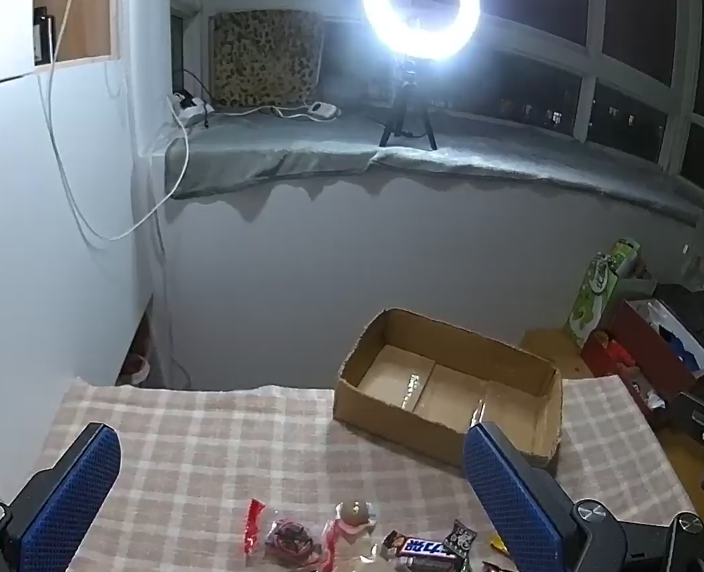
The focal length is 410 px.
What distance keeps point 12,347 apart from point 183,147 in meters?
0.51

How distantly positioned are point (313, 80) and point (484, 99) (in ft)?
2.26

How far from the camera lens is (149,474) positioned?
0.36 meters

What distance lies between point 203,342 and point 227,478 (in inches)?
24.26

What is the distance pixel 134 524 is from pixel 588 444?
54.8 cm

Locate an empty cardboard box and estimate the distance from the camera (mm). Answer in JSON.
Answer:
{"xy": [447, 389], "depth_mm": 518}

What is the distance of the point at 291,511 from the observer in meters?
0.35

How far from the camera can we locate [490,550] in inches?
13.08

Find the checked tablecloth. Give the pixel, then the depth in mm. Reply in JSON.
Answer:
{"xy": [194, 463], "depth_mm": 381}

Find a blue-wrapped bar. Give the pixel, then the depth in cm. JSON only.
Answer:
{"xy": [425, 550], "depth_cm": 31.6}

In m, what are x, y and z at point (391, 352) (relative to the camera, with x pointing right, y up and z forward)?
(0.056, -0.092, 0.568)

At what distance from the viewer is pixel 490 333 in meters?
1.05

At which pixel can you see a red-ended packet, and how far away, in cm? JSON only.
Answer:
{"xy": [281, 534], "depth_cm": 30.7}

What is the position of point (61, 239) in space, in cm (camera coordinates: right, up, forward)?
(-37.1, 6.6, 43.2)

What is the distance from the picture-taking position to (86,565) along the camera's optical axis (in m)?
0.25

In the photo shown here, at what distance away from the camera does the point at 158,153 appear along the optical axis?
2.280ft

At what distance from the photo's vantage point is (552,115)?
1.53 meters

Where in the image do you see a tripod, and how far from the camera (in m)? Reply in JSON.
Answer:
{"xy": [404, 101], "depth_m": 0.830}

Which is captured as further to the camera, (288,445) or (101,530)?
(288,445)

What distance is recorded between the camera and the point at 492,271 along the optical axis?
3.122 ft

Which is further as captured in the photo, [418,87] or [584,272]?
[584,272]

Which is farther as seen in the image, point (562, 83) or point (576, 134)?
point (576, 134)
